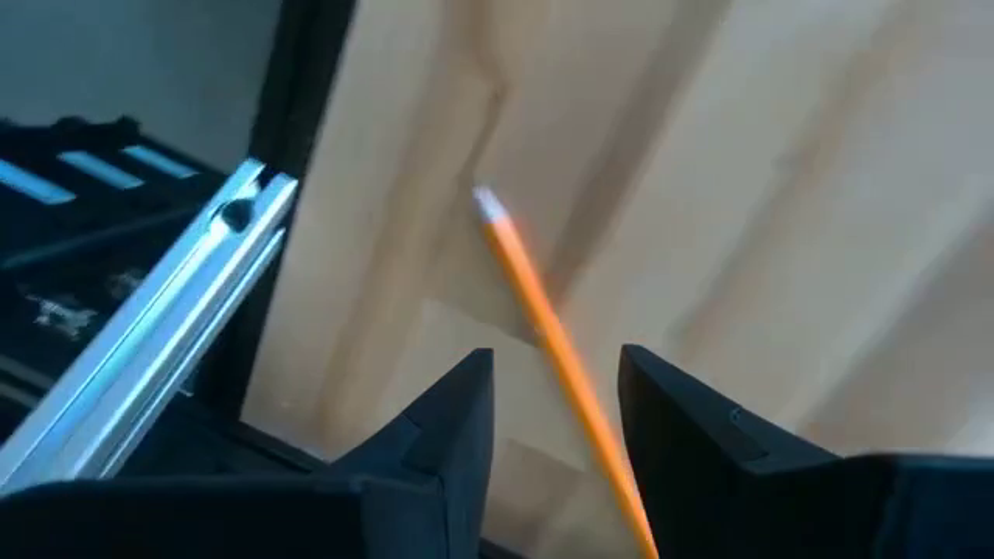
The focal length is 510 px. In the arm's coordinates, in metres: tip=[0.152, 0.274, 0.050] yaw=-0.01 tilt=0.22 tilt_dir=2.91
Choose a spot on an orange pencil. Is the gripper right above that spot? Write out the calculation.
Orange pencil: at (505, 239)
Where the gripper would land: (574, 301)
Error right in the image ≈ -0.020 m
Error up in the image ≈ 0.018 m
Image right, in the arm's axes = (cos(yaw), sin(yaw)) = (cos(-0.01), sin(-0.01)) = (1.000, -0.010)
Image up, in the arm's axes = (-sin(yaw), cos(yaw)) = (0.010, 1.000)
Move = error right * image right + error up * image up = -0.020 * (1.000, -0.010) + 0.018 * (0.010, 1.000) = (-0.020, 0.018) m
Target = tip + move = (0.152, 0.274) + (-0.020, 0.018) = (0.132, 0.292) m
Distance to move = sqrt((-0.020)^2 + 0.018^2) = 0.027 m
Lined up (within 0.02 m)? 0.027 >= 0.02, so no
